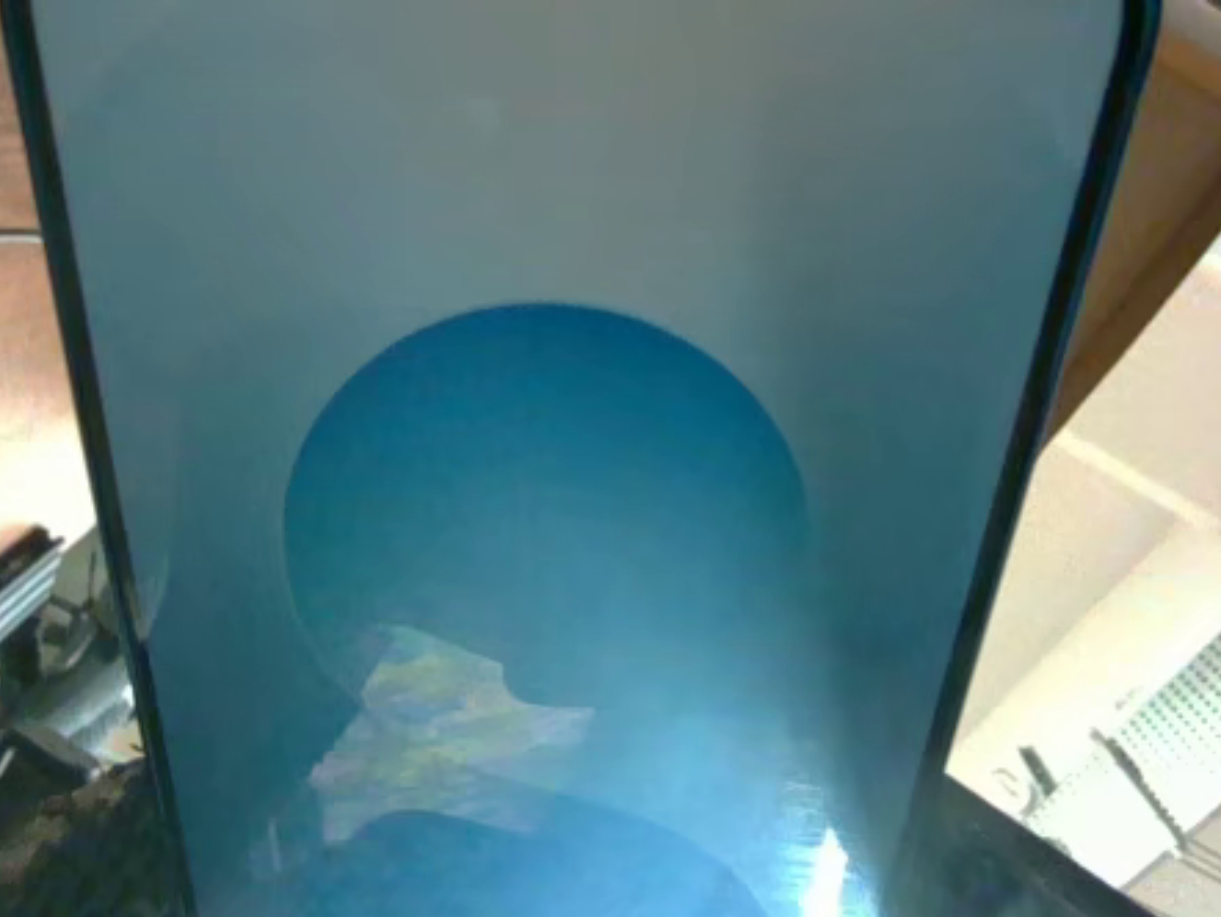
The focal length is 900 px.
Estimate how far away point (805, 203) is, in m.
0.066
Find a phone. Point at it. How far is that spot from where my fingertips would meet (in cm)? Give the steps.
Where the fingertips would meet: pixel (548, 816), depth: about 9.5 cm
Phone: pixel (564, 288), depth: about 7.0 cm
Ahead = object depth - fingertip depth = 7.0 - 9.5 = -2.5 cm
Right of the fingertips: about 0.2 cm
Down from the fingertips: about -5.0 cm
Total distance = sqrt(ahead^2 + right^2 + down^2) = sqrt((-2.5)^2 + 0.2^2 + (-5.0)^2) = 5.6 cm
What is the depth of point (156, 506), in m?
0.078
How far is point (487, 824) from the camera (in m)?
0.091
